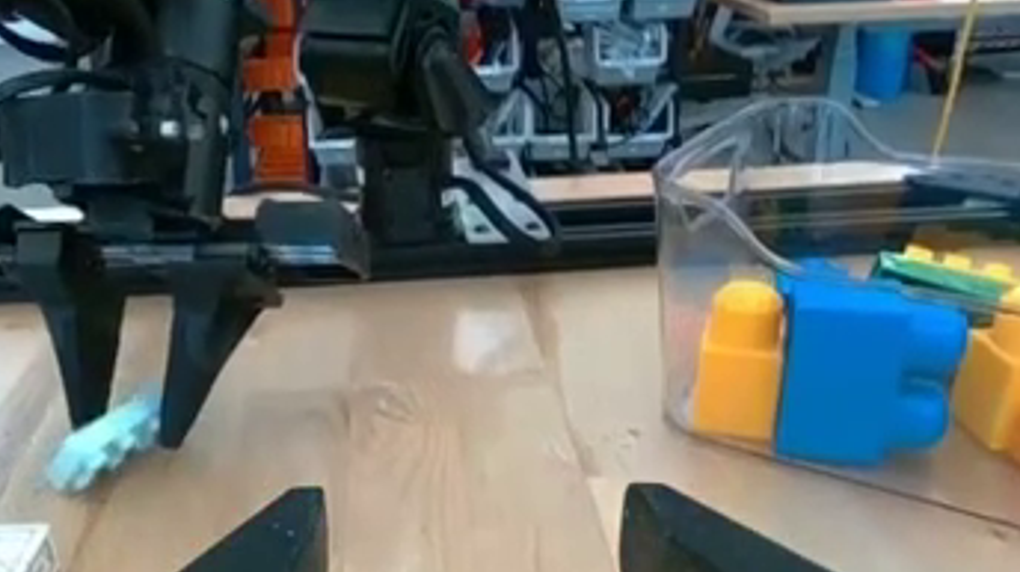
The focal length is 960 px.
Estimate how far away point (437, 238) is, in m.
0.556
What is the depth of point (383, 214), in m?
0.549
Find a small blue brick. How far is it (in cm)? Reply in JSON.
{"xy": [879, 342], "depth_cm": 33.8}
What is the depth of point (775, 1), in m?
1.960
